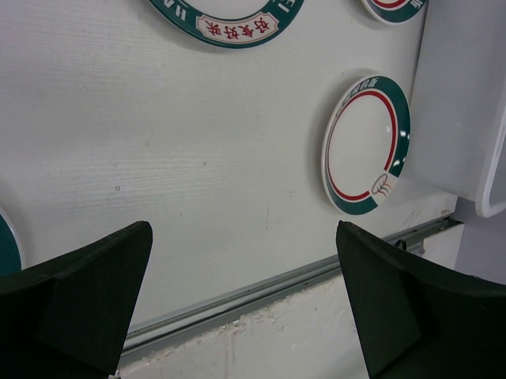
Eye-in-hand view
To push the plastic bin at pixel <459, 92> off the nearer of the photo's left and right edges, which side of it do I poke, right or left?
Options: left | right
left
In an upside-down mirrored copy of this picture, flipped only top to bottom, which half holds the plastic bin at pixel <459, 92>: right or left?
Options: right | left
right
